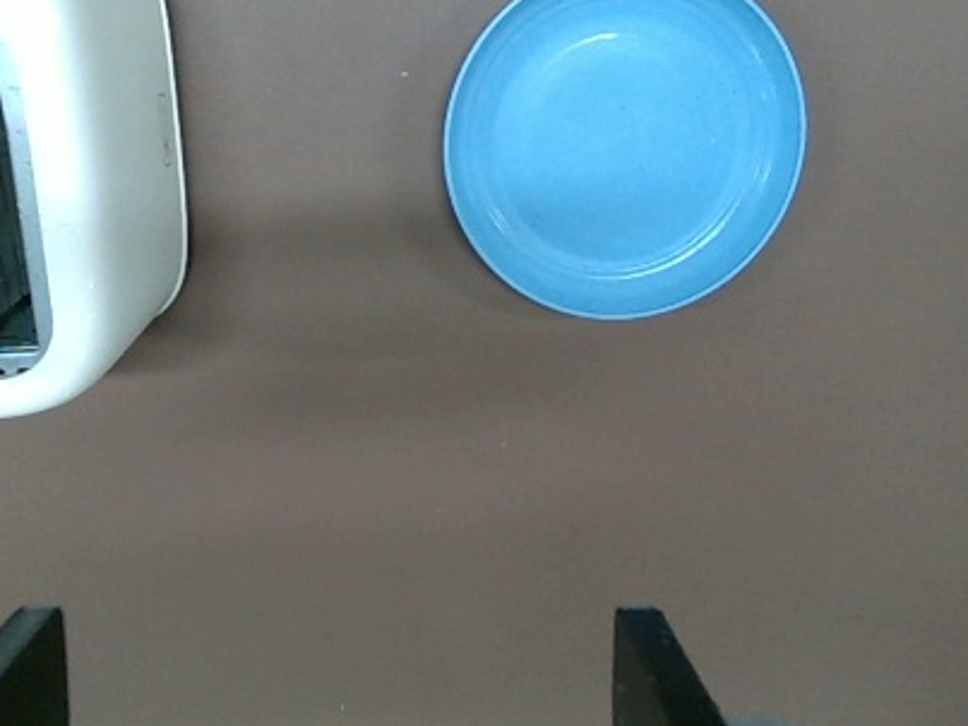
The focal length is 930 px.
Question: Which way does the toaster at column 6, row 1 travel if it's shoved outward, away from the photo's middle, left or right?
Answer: Left.

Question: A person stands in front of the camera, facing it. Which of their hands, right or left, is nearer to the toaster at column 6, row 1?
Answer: Right.

